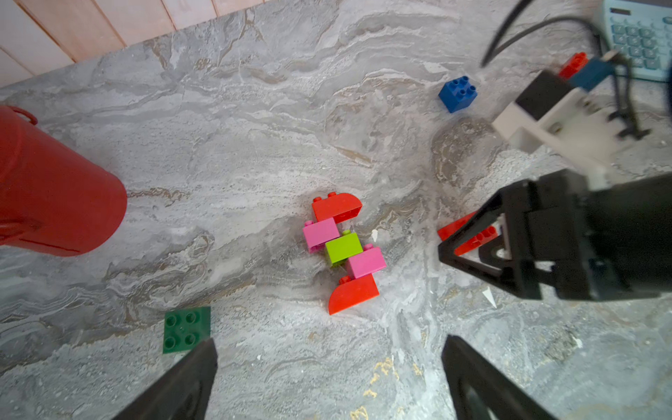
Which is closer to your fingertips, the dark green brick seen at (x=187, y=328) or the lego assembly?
the lego assembly
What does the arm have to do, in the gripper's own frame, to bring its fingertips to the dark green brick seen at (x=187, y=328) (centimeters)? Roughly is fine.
12 centimeters to the left, then 8 centimeters down, then 8 centimeters forward
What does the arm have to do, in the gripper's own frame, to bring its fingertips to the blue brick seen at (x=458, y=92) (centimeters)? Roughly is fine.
16 centimeters to the right, then 8 centimeters up, then 27 centimeters forward
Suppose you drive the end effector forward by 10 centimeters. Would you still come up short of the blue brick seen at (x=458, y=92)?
yes
